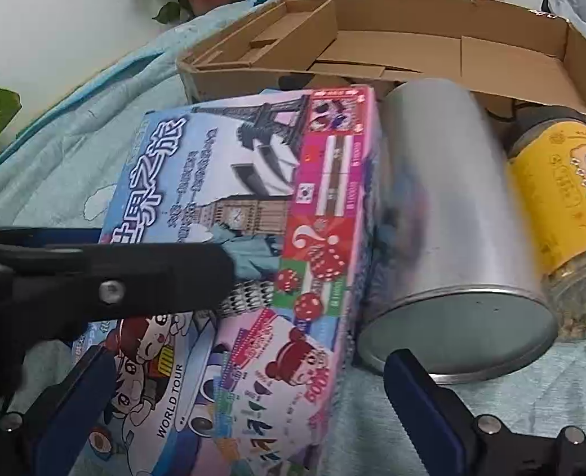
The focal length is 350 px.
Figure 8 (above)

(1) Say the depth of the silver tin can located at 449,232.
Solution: 4.4in
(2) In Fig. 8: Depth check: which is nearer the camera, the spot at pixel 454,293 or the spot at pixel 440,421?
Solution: The spot at pixel 440,421
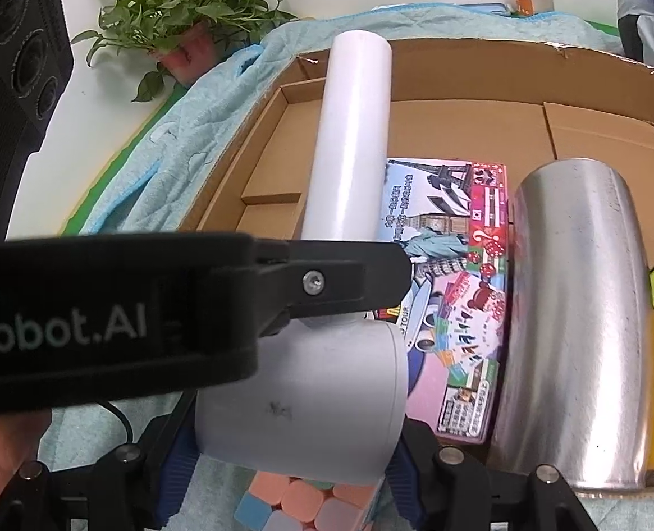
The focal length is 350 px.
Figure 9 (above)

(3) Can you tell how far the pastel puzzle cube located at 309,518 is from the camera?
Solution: 4.7in
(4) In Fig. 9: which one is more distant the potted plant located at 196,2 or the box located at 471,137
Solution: The potted plant
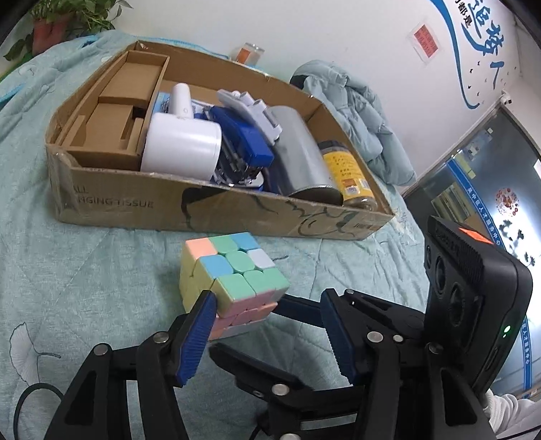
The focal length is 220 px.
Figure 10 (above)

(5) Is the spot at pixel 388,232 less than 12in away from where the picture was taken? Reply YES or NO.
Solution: NO
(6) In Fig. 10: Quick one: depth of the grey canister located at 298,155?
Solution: 10.2in
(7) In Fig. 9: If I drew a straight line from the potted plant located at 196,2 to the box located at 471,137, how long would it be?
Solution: 22.9in
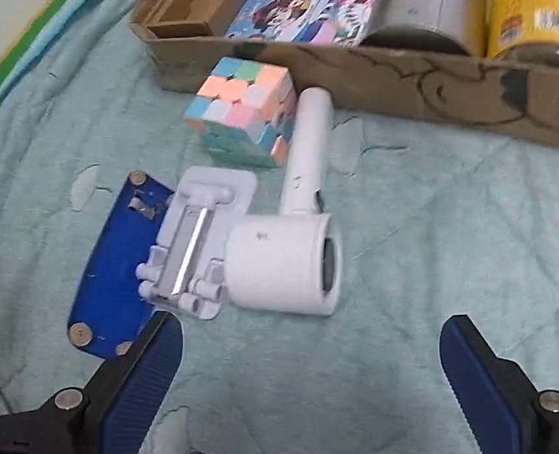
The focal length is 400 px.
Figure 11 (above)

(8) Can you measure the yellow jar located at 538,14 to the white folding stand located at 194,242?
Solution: 10.3in
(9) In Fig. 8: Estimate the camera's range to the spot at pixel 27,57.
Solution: 19.3in
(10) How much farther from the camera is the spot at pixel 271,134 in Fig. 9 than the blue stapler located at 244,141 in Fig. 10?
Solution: 3.1in
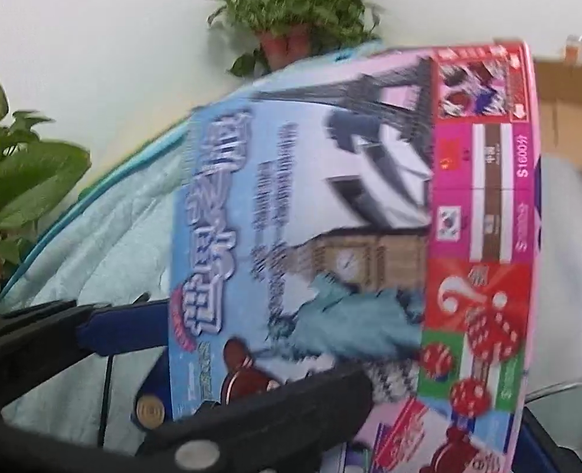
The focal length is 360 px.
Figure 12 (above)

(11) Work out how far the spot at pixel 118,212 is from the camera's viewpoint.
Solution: 16.5in
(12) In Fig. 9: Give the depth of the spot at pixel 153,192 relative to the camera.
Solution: 14.0in
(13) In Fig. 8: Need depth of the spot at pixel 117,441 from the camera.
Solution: 4.2in
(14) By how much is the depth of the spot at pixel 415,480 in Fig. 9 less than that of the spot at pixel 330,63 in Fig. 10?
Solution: 23.0in
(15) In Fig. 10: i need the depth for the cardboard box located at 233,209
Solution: 8.3in
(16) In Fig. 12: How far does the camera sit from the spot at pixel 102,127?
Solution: 26.1in
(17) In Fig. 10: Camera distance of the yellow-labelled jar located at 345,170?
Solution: 12.2in
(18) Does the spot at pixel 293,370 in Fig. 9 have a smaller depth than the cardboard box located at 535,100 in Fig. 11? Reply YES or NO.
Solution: YES
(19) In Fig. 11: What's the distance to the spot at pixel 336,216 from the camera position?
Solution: 9.9in
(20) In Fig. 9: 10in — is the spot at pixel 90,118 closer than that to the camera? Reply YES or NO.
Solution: NO
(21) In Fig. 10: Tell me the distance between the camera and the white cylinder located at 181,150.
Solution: 6.2in
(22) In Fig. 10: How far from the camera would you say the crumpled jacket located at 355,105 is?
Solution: 24.1in
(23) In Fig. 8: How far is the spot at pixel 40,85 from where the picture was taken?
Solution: 21.5in
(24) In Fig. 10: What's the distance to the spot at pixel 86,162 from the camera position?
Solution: 5.2in
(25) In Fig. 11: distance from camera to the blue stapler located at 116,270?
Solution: 9.6in
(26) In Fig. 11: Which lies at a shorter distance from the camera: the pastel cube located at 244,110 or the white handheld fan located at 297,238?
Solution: The white handheld fan
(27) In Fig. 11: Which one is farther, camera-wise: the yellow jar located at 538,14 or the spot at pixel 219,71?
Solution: The spot at pixel 219,71
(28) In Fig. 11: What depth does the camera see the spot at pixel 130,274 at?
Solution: 9.9in
